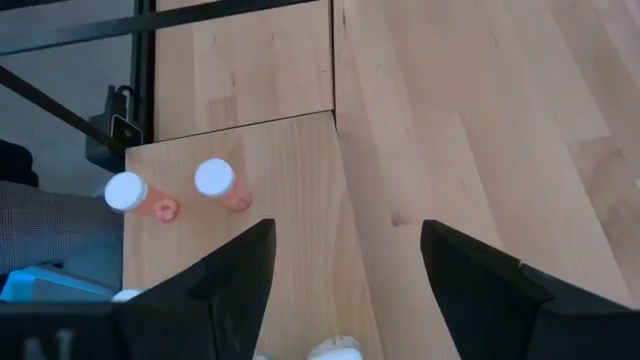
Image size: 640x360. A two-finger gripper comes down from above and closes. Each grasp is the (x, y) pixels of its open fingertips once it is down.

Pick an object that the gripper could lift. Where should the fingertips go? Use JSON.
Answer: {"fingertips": [[128, 232], [164, 174]]}

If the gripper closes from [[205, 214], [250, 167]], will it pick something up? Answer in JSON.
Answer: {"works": true}

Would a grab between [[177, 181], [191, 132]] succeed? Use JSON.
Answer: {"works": false, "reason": "misses"}

